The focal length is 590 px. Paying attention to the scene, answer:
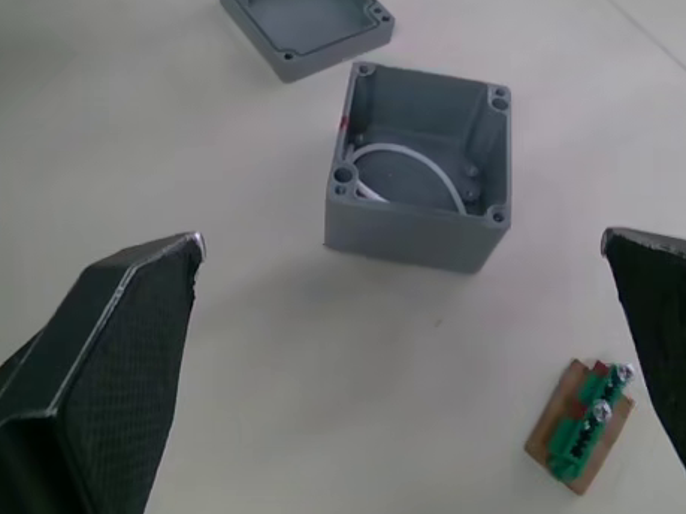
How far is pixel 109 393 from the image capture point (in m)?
0.071

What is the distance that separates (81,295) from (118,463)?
21 mm

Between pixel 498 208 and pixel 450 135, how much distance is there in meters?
0.071

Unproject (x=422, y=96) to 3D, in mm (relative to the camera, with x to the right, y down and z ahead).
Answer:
(36, -73, 261)

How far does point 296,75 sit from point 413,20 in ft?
0.276

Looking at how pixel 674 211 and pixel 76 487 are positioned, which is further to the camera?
pixel 674 211

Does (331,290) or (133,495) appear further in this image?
(331,290)

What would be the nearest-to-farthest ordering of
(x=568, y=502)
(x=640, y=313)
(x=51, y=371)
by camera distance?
(x=51, y=371), (x=640, y=313), (x=568, y=502)

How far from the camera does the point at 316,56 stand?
29.8cm

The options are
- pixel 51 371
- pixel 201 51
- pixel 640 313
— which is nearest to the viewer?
pixel 51 371

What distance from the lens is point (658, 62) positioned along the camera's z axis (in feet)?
1.080

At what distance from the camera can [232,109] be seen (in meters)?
0.291

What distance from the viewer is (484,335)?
0.241 metres

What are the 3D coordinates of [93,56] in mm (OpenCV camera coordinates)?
(-130, -104, 302)

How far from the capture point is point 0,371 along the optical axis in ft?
0.215

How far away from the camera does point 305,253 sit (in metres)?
0.256

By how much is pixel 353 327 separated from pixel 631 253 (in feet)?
0.505

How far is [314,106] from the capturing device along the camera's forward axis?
0.295 metres

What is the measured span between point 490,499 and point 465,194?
0.415ft

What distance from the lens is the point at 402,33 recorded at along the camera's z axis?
32.4 centimetres

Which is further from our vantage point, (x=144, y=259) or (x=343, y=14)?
(x=343, y=14)

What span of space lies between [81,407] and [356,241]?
0.607 feet

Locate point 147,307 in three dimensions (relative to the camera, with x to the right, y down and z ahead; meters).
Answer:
(-0.027, 0.007, 0.082)
